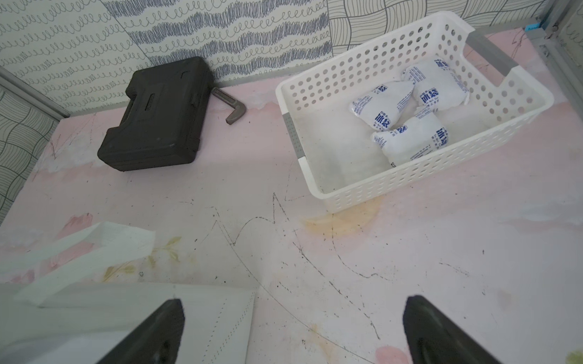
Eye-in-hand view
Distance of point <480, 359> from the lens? roughly 6.4 centimetres
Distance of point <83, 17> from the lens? roughly 46.2 centimetres
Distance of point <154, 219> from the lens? roughly 44.0 centimetres
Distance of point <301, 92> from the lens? roughly 40.7 centimetres
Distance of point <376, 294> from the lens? roughly 30.3 centimetres
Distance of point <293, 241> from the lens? roughly 35.8 centimetres
